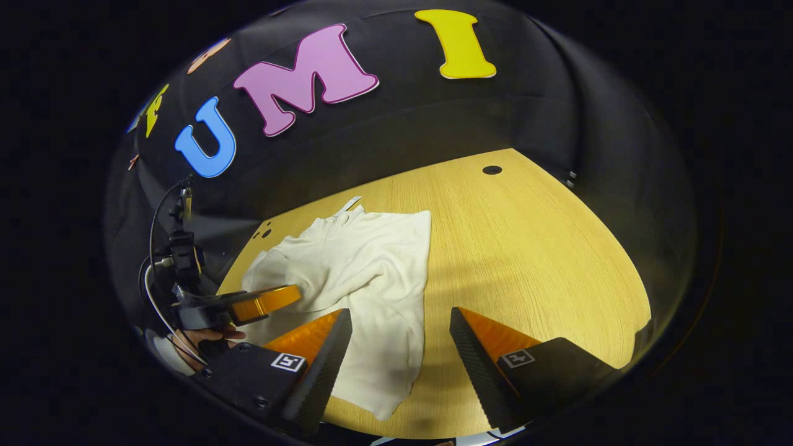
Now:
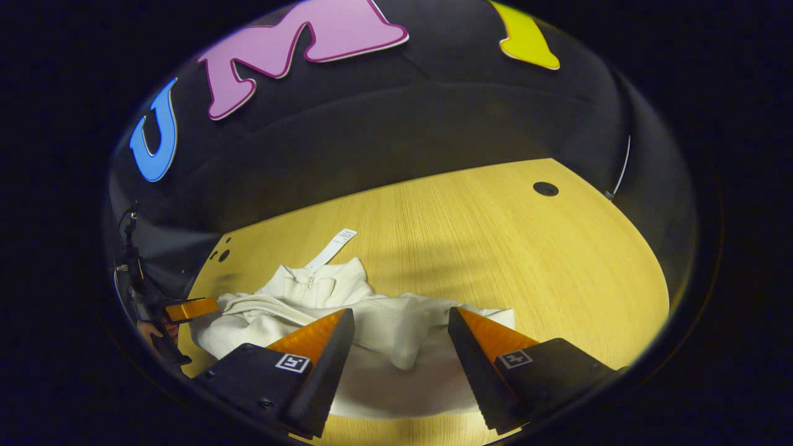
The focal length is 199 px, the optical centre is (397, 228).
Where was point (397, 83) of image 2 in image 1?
[377, 113]
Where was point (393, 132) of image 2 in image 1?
[379, 141]
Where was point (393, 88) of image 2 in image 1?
[375, 116]
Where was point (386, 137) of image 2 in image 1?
[376, 144]
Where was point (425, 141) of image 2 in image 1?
[399, 144]
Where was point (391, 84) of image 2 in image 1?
[373, 114]
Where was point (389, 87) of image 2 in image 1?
[373, 116]
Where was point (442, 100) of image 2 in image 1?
[404, 118]
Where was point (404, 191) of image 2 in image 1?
[392, 176]
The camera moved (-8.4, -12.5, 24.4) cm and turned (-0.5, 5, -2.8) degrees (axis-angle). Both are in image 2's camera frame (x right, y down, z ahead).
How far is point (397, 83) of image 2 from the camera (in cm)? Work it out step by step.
Same point in image 1: (377, 113)
Lens distortion: too large to triangulate
Depth: about 24.2 cm
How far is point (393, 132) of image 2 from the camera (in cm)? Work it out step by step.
Same point in image 1: (379, 141)
Lens distortion: too large to triangulate
Depth: about 32.9 cm
